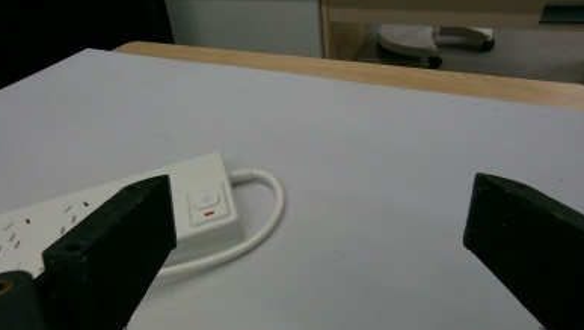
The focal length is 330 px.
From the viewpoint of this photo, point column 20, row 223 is 25cm away.
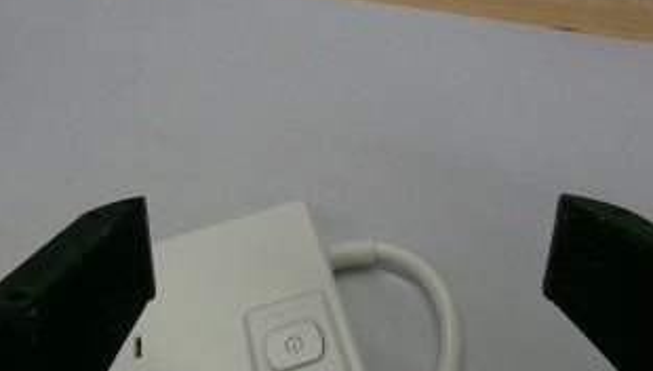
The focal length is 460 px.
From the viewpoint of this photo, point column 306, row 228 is 18cm away.
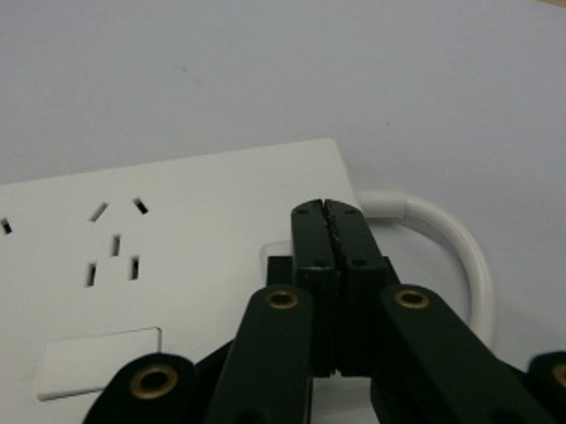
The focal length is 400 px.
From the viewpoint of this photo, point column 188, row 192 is 13cm away.
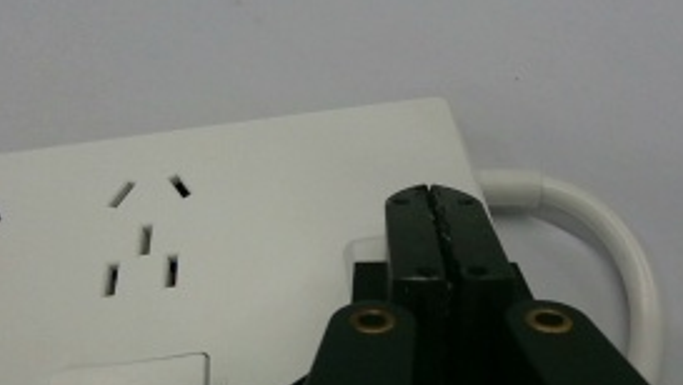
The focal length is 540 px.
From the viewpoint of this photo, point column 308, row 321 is 11cm away.
